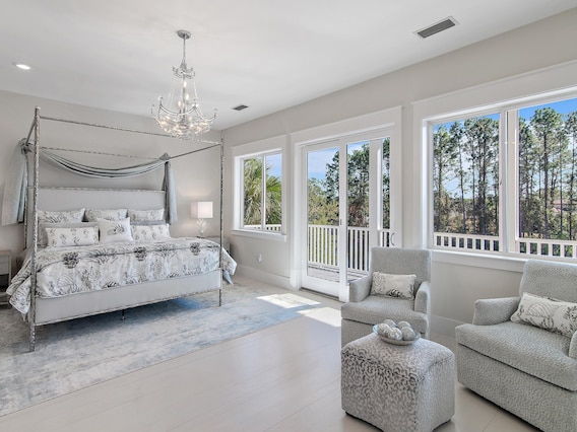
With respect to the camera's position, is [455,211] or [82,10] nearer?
[82,10]

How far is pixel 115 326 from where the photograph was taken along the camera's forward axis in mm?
3582

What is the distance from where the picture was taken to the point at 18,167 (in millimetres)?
4412

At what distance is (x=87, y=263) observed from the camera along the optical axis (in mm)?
3303

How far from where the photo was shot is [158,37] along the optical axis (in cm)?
304

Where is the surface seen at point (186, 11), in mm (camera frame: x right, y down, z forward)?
(-824, -1651, 2658)

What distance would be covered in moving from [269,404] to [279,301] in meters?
2.36

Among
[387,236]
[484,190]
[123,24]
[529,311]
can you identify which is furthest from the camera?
[387,236]

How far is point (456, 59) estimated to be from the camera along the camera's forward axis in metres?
3.32

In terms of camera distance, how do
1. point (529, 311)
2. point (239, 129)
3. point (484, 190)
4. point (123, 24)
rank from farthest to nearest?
point (239, 129) > point (484, 190) > point (123, 24) > point (529, 311)

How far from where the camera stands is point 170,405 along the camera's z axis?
85.1 inches

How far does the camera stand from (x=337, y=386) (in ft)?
7.88

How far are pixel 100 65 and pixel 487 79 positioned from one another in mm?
4015

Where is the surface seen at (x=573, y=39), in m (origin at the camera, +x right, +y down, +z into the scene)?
(2.28, -1.42, 2.68)

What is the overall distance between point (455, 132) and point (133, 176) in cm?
490

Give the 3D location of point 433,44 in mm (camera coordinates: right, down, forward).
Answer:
(1392, -1657, 3201)

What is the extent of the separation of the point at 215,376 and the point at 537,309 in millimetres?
2367

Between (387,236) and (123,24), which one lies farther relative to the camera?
(387,236)

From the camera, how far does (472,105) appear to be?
3.20 metres

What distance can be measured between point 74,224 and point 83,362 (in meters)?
2.39

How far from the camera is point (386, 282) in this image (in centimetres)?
318

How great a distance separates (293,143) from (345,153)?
38.6 inches

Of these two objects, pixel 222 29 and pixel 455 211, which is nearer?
pixel 222 29
